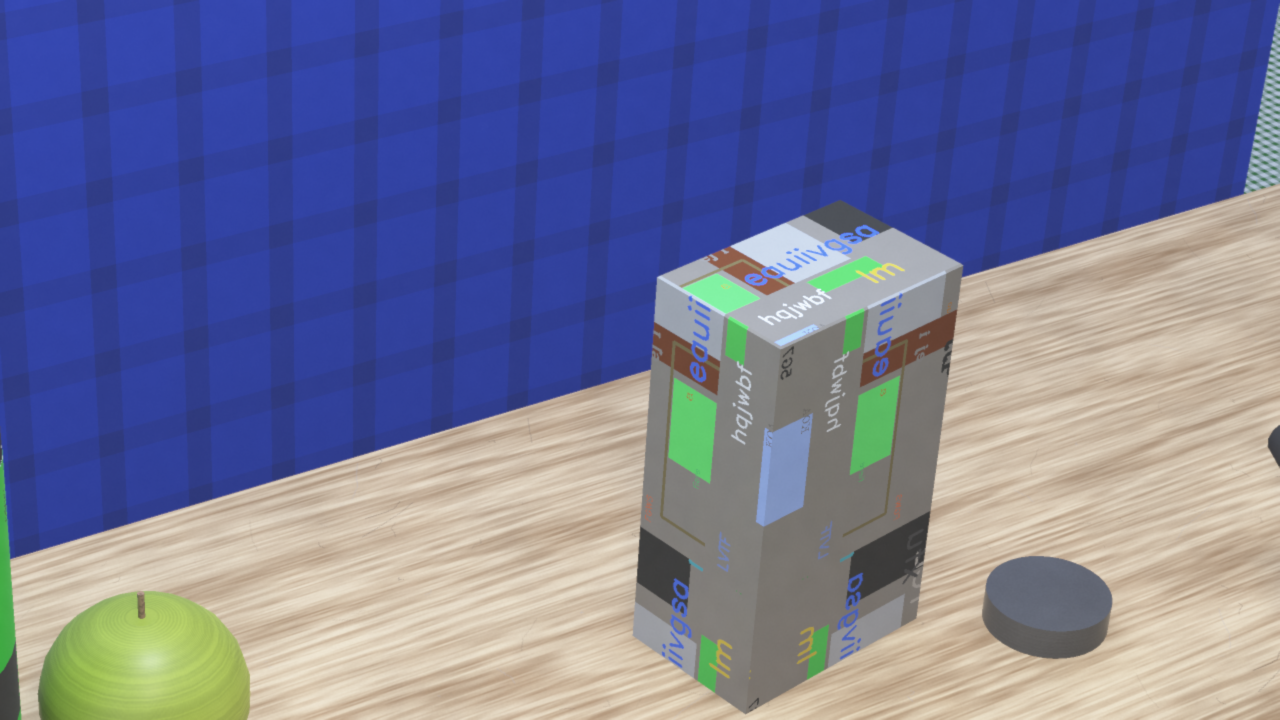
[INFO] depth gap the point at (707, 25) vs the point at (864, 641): 44.2 centimeters
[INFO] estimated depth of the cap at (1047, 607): 113.2 centimeters
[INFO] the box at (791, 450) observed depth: 103.2 centimeters
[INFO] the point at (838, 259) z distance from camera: 105.5 centimeters
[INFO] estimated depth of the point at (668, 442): 106.5 centimeters
